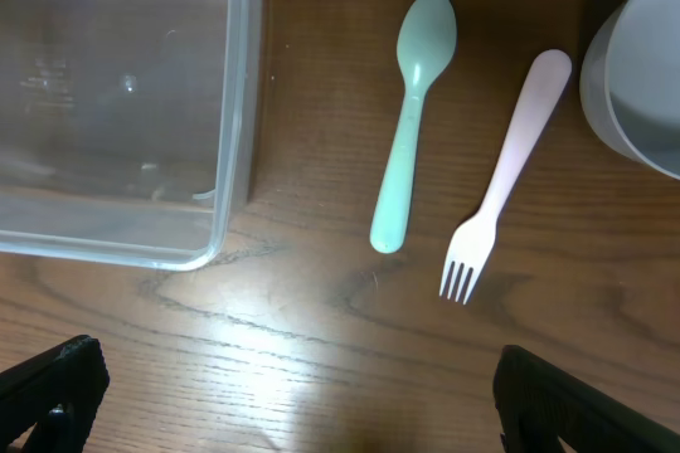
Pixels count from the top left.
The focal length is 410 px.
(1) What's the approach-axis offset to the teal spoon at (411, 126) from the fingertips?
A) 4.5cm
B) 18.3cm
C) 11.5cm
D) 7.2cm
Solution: B
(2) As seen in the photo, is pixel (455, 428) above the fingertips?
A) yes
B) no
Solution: B
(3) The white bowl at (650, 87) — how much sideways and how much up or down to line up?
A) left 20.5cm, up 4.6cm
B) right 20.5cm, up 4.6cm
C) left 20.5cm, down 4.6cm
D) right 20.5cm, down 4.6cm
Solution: B
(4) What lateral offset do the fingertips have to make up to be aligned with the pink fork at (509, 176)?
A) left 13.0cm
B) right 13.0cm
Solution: B
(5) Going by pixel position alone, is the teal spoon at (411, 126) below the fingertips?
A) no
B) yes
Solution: A
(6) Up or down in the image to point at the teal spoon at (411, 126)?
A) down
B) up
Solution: B
